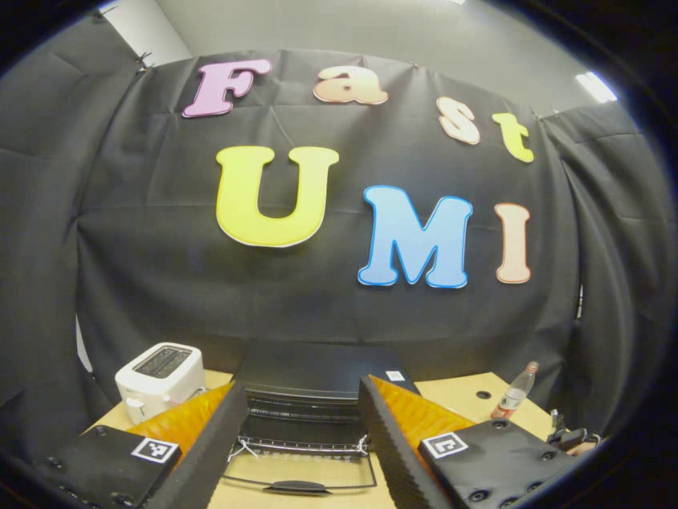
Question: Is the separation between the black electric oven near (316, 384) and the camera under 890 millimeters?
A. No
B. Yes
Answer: B.

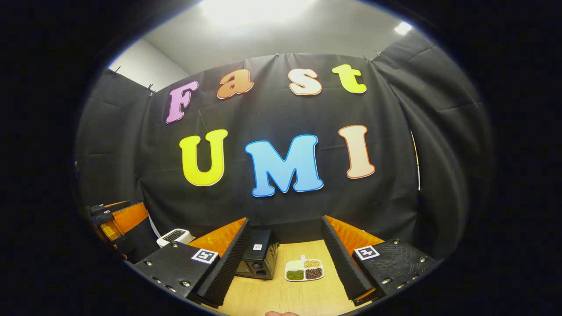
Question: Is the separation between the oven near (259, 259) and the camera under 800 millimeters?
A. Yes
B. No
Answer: A.

